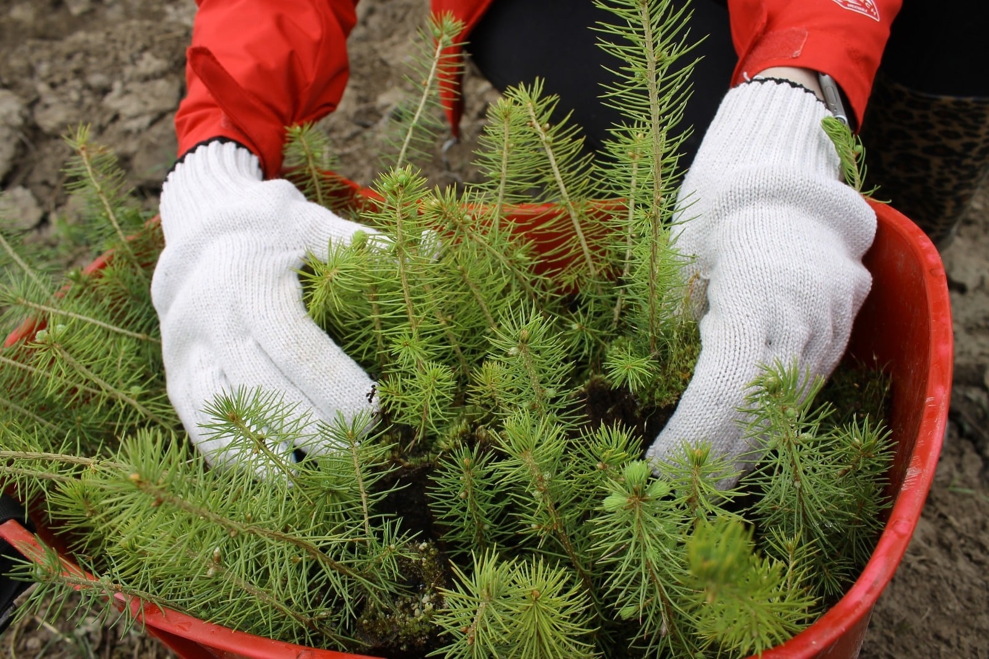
Can you estimate how wide the white knit glove located at (x=766, y=255) actually is? No need to be exact.
~92mm
